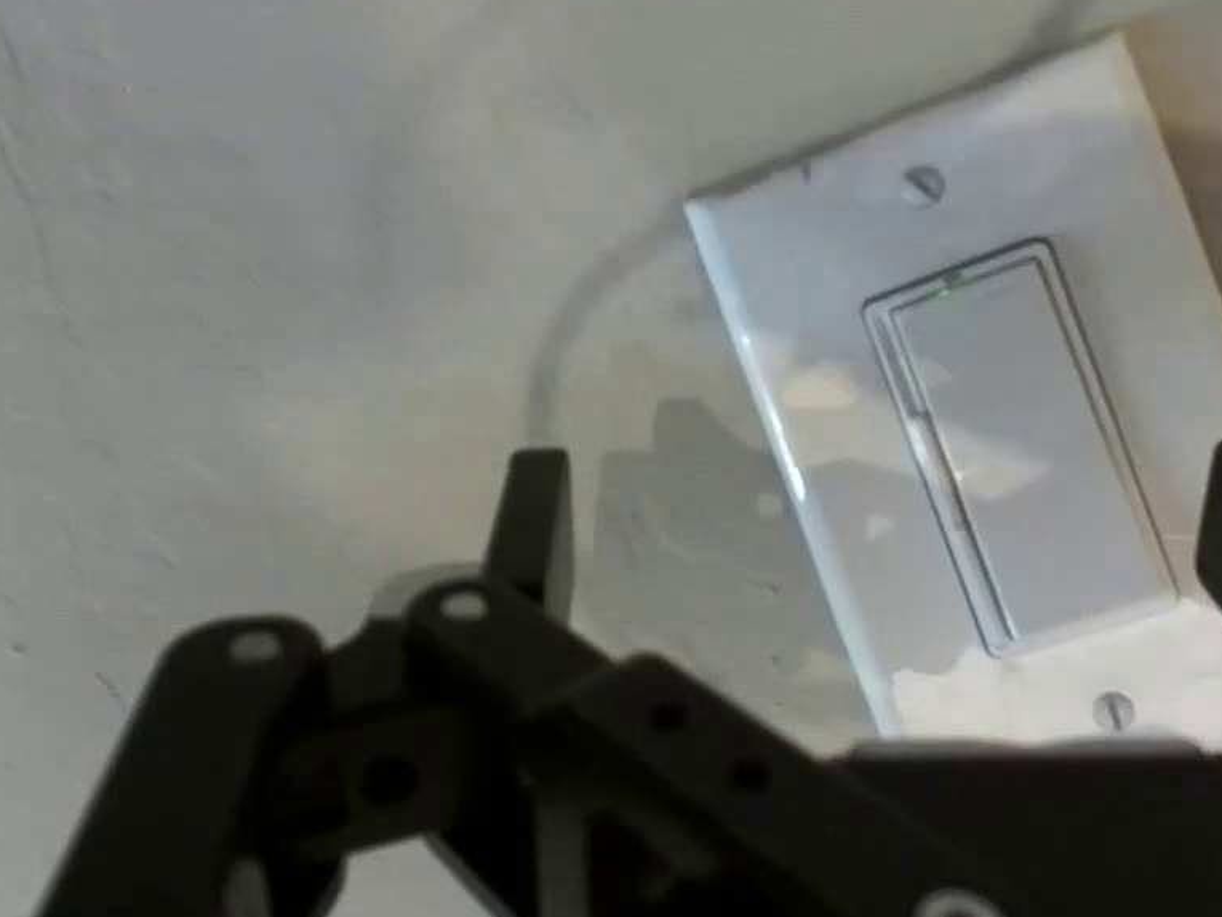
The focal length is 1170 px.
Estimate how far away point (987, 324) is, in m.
0.20
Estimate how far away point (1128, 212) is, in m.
0.19
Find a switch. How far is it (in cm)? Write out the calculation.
Pixel: (1030, 442)
Endpoints: (956, 271), (1083, 626)
Span in pixels = √((1083 − 956)² + (626 − 271)²) = 377 px
Real span ≈ 6.4 cm
Depth = focal length × real span / span in pixels = 1170 × 6.4 / 377 = 19.9 cm
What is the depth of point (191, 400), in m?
0.23
